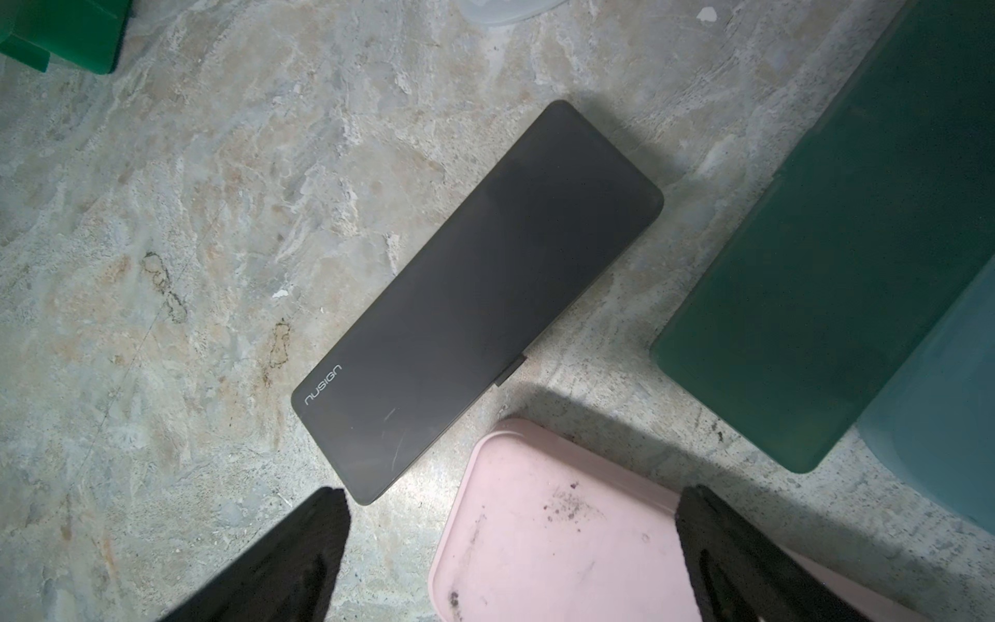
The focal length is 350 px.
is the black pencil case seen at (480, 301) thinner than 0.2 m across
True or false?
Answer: True.
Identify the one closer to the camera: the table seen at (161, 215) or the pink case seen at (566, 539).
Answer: pink case
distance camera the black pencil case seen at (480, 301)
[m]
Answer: 0.165
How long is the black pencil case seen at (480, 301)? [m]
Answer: 0.194
